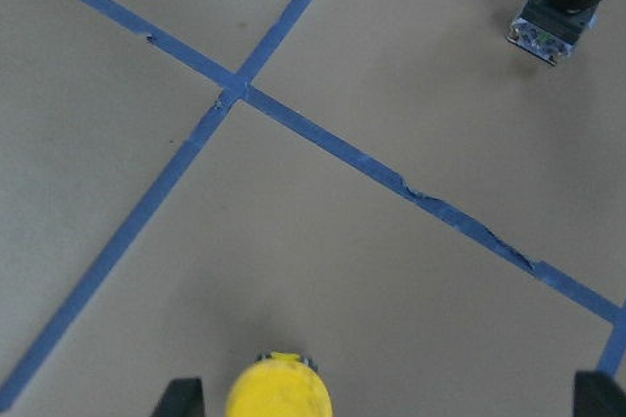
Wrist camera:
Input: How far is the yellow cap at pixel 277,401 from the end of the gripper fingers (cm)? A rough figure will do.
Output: Roughly 9 cm
